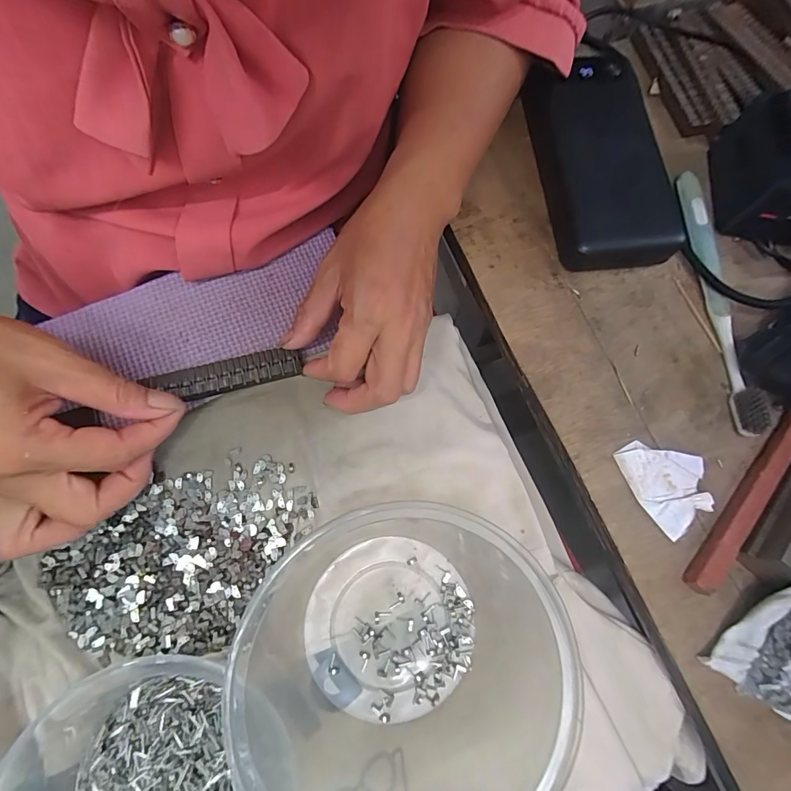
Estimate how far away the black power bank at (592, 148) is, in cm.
28.9
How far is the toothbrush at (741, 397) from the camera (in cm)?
27.7
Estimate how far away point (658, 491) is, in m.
0.24
